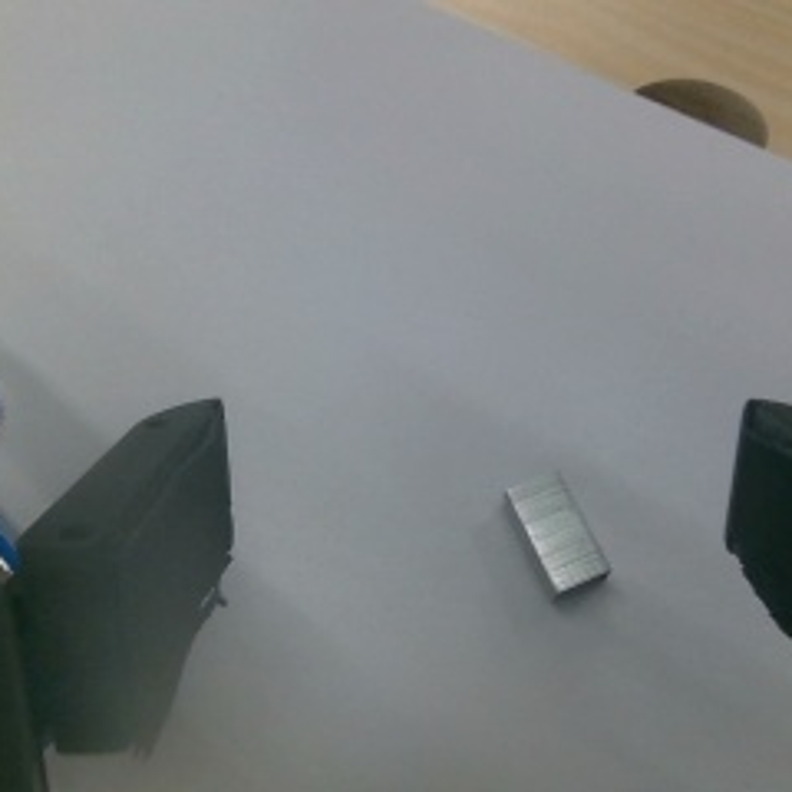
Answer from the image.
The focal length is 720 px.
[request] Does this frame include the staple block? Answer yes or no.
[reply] Yes.
